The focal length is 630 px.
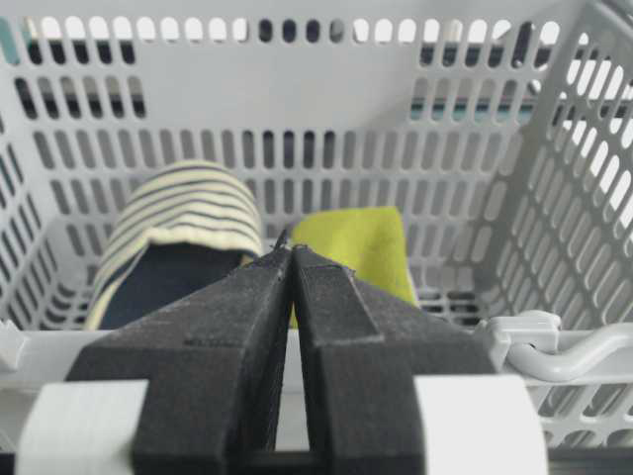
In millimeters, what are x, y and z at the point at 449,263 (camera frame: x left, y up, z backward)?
(-128, -27, -556)

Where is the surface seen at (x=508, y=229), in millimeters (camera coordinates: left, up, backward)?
(-167, 4, -516)

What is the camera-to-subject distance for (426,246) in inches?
21.84

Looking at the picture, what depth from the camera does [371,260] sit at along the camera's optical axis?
0.431 meters

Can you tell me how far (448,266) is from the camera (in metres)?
0.557

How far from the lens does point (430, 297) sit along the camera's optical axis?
54.6 centimetres

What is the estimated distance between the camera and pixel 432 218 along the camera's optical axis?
1.727 ft

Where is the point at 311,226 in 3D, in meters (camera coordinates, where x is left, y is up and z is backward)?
(-0.004, 0.005, -0.449)

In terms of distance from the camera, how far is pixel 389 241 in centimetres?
43.6

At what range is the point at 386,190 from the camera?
513mm

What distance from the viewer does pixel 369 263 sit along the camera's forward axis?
1.412 ft

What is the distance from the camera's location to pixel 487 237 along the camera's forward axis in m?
0.538
